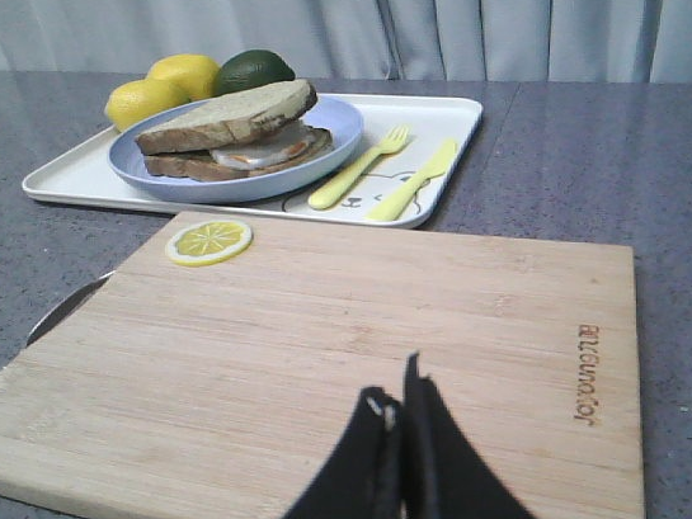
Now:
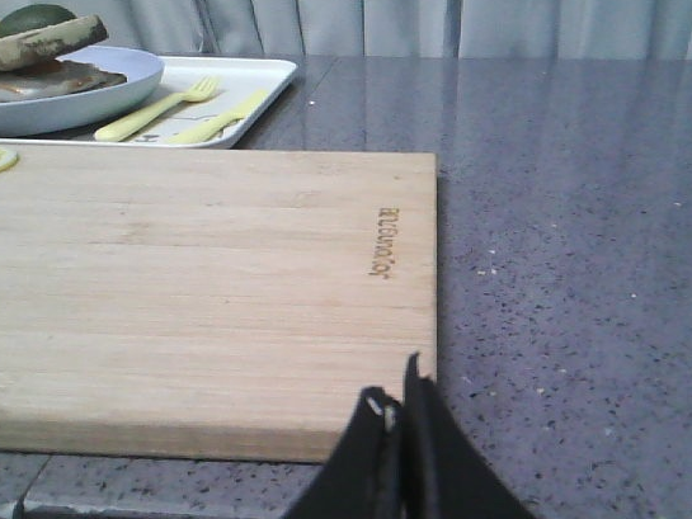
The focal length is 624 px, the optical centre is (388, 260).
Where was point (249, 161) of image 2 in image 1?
[449, 249]
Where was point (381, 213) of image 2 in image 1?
[581, 332]
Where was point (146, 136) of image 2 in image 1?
[350, 199]
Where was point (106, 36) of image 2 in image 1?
[316, 101]
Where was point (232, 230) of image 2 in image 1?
[442, 343]
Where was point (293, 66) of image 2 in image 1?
[479, 107]
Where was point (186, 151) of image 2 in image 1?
[391, 231]
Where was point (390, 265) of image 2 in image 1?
[594, 407]
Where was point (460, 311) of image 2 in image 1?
[663, 459]
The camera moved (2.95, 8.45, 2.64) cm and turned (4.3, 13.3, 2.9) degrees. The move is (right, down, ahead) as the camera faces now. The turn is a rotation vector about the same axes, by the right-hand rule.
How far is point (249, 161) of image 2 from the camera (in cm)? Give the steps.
Same point in image 1: (449, 249)
Lens distortion: small
Without the rotation = (449, 249) rotated by (-4.3, -13.3, -2.9) degrees = (304, 297)
Shift in y = 297 - 161 = 136 px
Pixels from centre = 297 - 260 = 37 px
Depth = (focal length * move down - pixels from centre * move ahead) / shift = (624 * 8.45 - 37 * 2.64) / 136 = (5272.8 - 97.68) / 136 = 5175.12 / 136 = 38.1 cm
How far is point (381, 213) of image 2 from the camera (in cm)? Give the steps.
Same point in image 1: (581, 332)
Lens distortion: small
Without the rotation = (581, 332) rotated by (-4.3, -13.3, -2.9) degrees = (436, 370)
Shift in y = 370 - 213 = 157 px
Pixels from centre = 370 - 260 = 110 px
Depth = (focal length * move down - pixels from centre * move ahead) / shift = (624 * 8.45 - 110 * 2.64) / 157 = (5272.8 - 290.4) / 157 = 4982.4 / 157 = 31.7 cm
